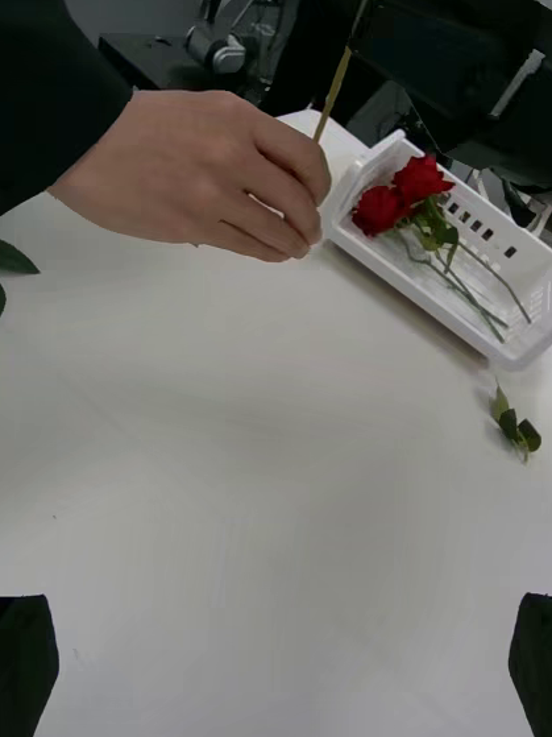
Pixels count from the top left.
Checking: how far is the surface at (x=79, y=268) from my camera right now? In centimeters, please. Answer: 51.6 centimeters
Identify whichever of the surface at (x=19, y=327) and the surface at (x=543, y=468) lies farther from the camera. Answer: the surface at (x=543, y=468)
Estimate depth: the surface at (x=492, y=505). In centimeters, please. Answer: 57.3 centimeters
